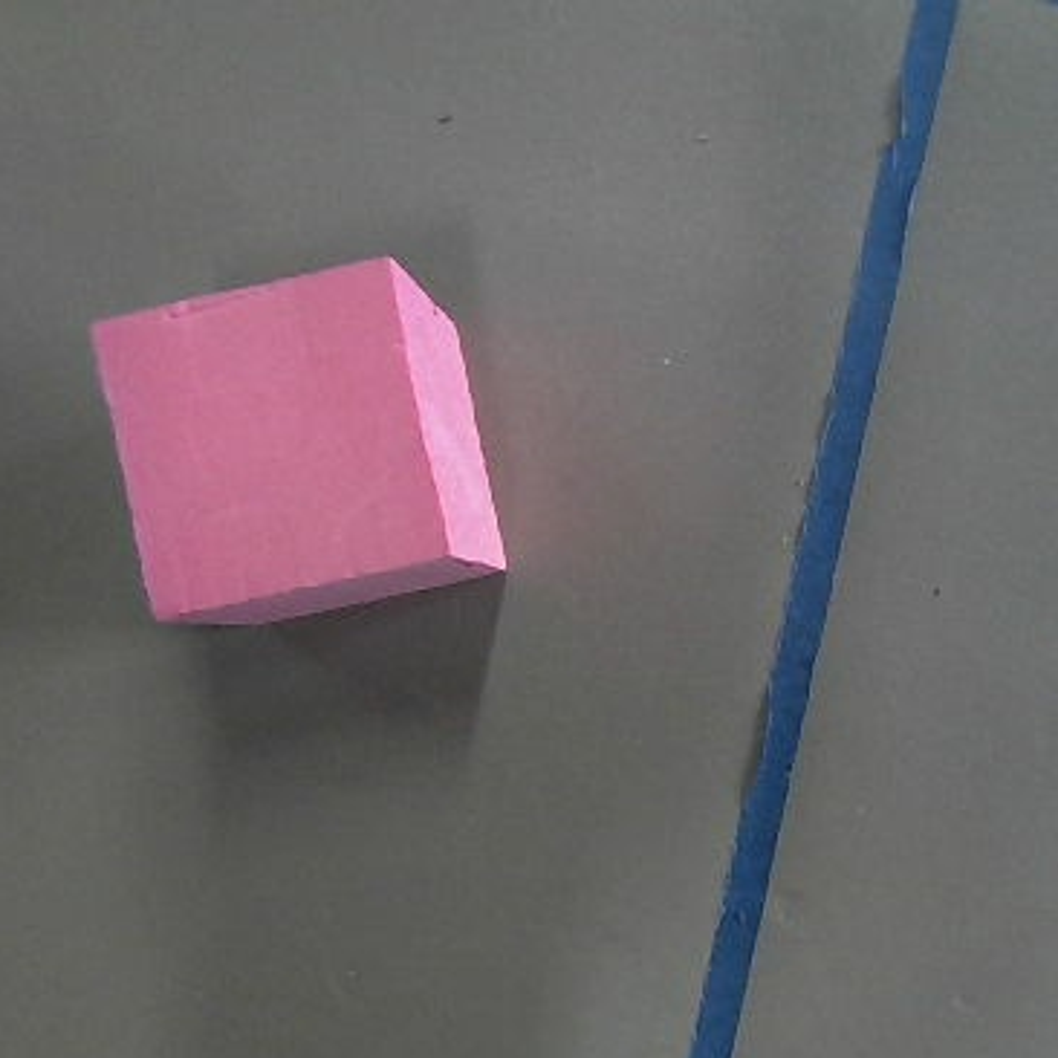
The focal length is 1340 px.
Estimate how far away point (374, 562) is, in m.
0.264
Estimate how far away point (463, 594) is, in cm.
32.5
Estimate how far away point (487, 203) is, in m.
0.321
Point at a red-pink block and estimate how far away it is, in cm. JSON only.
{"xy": [293, 437], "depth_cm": 26.4}
